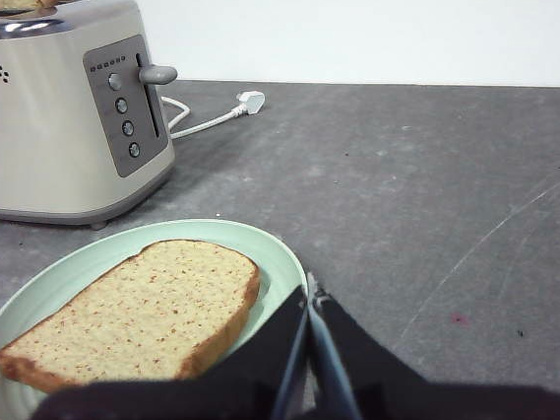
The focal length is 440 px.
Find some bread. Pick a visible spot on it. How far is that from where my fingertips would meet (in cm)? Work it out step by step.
Where the fingertips would meet: pixel (309, 296), depth ≈ 13.4 cm
Bread: pixel (160, 315), depth ≈ 28.0 cm
Forward = object depth - fingertip depth = 28.0 - 13.4 = 14.6 cm
Right of the fingertips ≈ -9.4 cm
Down from the fingertips ≈ 4.0 cm
Total distance = √(forward² + right² + down²) = √(14.6² + (-9.4)² + 4.0²) = 17.8 cm
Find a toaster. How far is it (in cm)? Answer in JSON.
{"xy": [82, 147], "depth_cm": 36.8}
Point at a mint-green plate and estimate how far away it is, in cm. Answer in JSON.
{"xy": [12, 401], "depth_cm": 24.3}
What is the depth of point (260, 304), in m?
0.314
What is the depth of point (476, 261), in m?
0.339
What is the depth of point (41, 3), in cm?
39.8
